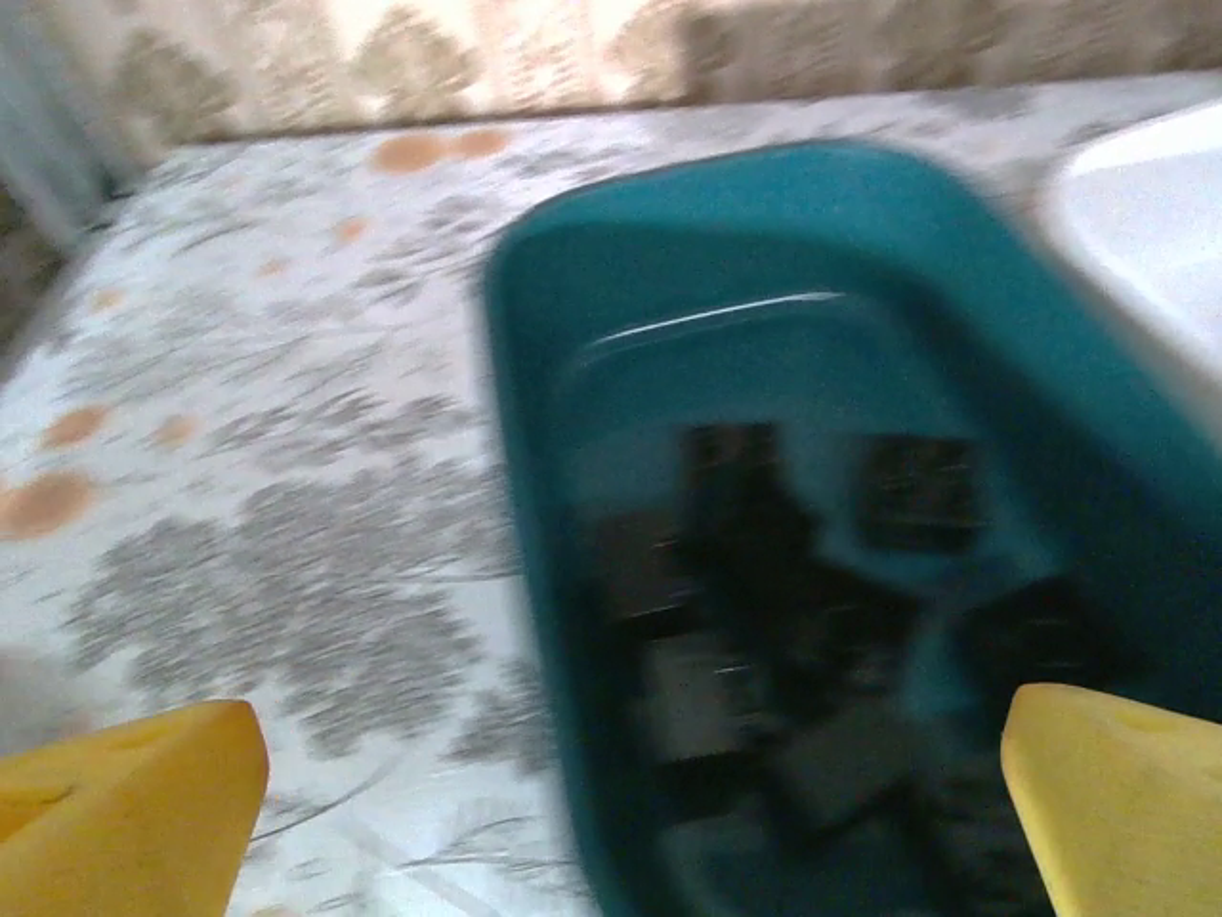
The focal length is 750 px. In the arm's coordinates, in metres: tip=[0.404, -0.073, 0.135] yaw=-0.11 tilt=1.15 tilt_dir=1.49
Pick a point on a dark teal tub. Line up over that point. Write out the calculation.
Dark teal tub: at (556, 480)
Where the gripper would land: (665, 895)
Gap right in the image ≈ -0.030 m
Gap up in the image ≈ 0.118 m
Image right, in the arm's axes = (cos(yaw), sin(yaw)) = (cos(-0.11), sin(-0.11)) = (0.994, -0.110)
Image up, in the arm's axes = (-sin(yaw), cos(yaw)) = (0.110, 0.994)
Move = gap right × image right + gap up × image up = -0.030 × (0.994, -0.110) + 0.118 × (0.110, 0.994) = (-0.017, 0.121) m
Goal = tip + move = (0.404, -0.073) + (-0.017, 0.121) = (0.387, 0.048) m
Length of the move = √((-0.017)² + 0.121²) = 0.122 m
Lined up already (within 0.02 m)? 0.122 ≥ 0.02, so no
